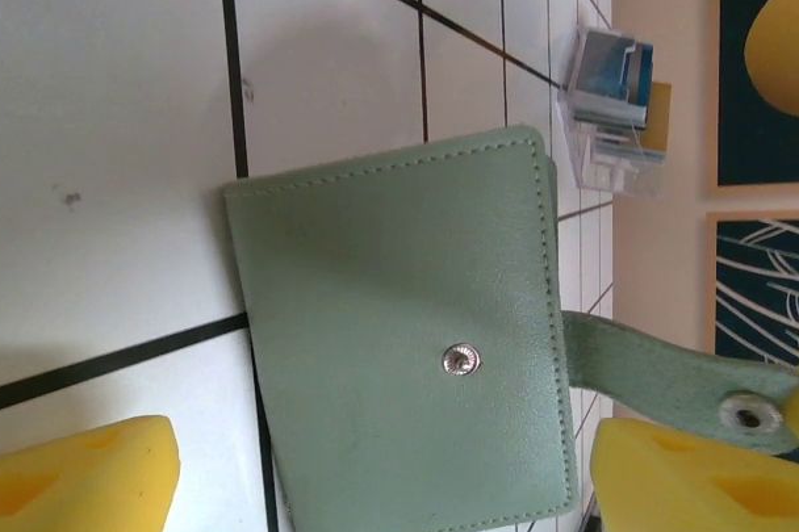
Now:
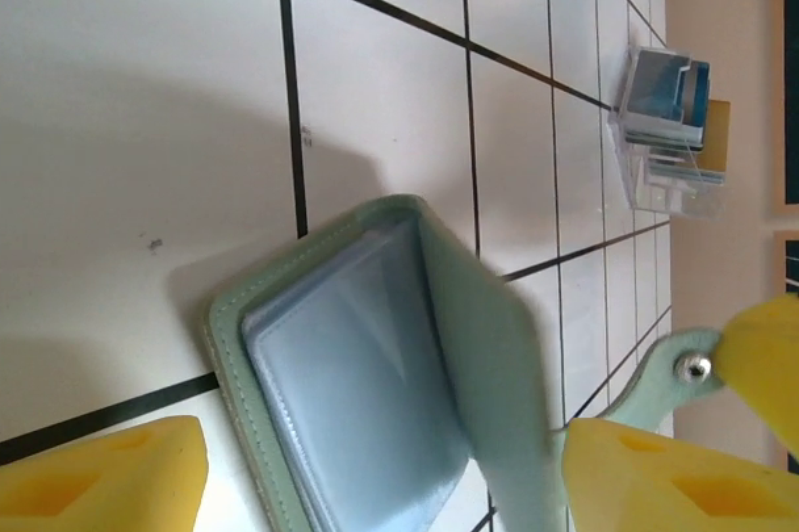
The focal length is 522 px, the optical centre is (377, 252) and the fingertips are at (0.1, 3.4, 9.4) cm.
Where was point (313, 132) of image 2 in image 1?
[255, 84]
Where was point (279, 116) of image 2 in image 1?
[216, 64]
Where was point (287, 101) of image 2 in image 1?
[225, 50]
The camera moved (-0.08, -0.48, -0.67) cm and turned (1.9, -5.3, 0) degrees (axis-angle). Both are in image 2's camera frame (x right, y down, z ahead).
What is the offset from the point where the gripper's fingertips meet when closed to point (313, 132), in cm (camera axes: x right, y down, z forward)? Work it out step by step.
Match in image 1: (255, 84)
Lens distortion: small
With the camera's turn undone = (255, 84) rotated by (-1.9, 5.3, 0) degrees = (306, 106)
Parallax in y = 106 - 132 = -26 px
Pixels from centre = 106 - 252 = -146 px
Depth = (focal length * move down - pixels from centre * move ahead) / parallax = (522 * (-0.48) - (-146) * (-0.67)) / (-26) = (-250.56 - 97.82) / (-26) = -348.38 / (-26) = 13.4 cm
Right of the camera = (x - centre x) * depth / focal length = (313 - 377) * 13.4 / 522 = -1.6 cm
Down from the camera = (y - centre y) * depth / focal length = (132 - 252) * 13.4 / 522 = -3.1 cm
Offset = (right, down, depth) - fingertips = (-1.6, -3.1, 13.4) - (0.1, 3.4, 9.4) = (-1.7, -6.5, 4.0) cm
Would the fingertips close on that exact spot? no
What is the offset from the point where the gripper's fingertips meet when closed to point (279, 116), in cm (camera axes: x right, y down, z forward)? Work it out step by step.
Match in image 1: (216, 64)
Lens distortion: small
With the camera's turn undone = (216, 64) rotated by (-1.9, 5.3, 0) degrees = (269, 87)
Parallax in y = 87 - 116 = -29 px
Pixels from centre = 87 - 252 = -165 px
Depth = (focal length * move down - pixels from centre * move ahead) / parallax = (522 * (-0.48) - (-165) * (-0.67)) / (-29) = (-250.56 - 110.55) / (-29) = -361.11 / (-29) = 12.5 cm
Right of the camera = (x - centre x) * depth / focal length = (279 - 377) * 12.5 / 522 = -2.3 cm
Down from the camera = (y - centre y) * depth / focal length = (116 - 252) * 12.5 / 522 = -3.3 cm
Offset = (right, down, depth) - fingertips = (-2.3, -3.3, 12.5) - (0.1, 3.4, 9.4) = (-2.4, -6.7, 3.1) cm
Would the fingertips close on that exact spot? no
